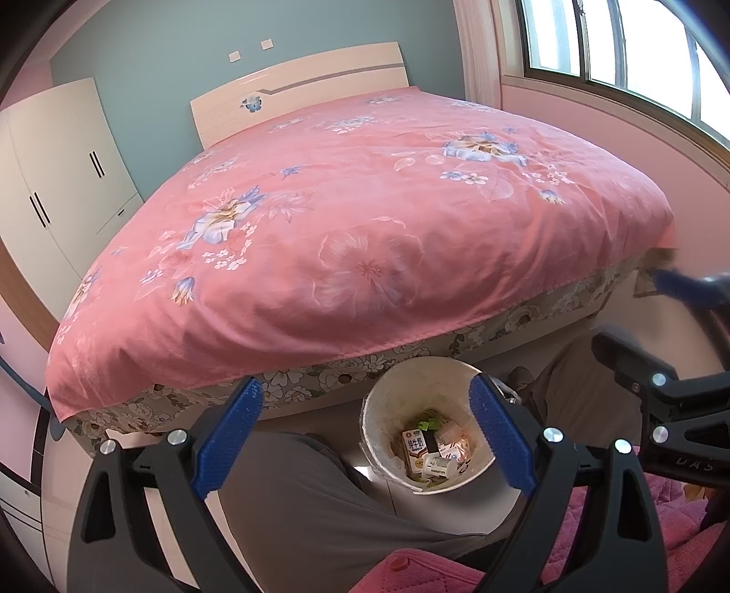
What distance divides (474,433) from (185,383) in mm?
599

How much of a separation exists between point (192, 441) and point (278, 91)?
7.923ft

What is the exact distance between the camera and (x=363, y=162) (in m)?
0.57

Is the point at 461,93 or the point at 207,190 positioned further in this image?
the point at 461,93

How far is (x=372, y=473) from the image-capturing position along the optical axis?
61.6 centimetres

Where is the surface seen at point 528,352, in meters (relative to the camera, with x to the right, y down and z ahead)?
(0.486, 0.149, 0.743)

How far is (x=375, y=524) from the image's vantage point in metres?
0.21

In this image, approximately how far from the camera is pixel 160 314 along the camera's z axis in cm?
34.3

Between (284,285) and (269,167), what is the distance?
0.53 meters

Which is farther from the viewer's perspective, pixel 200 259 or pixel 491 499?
pixel 491 499

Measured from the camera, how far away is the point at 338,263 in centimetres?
36.0

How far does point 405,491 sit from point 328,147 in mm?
957

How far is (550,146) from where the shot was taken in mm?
538

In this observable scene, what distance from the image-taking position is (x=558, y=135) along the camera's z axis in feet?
1.93

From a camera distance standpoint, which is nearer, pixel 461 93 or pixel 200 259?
pixel 200 259

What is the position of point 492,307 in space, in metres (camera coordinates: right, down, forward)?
(0.192, 0.007, 0.403)

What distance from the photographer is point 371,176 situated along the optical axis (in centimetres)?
50.2

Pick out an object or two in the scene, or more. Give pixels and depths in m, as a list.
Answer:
- small white bottle (439,466): 0.525 m
- pink floral cover (365,205): 0.408 m
- milk carton (414,449): 0.595 m
- white trash bin (388,402): 0.534 m
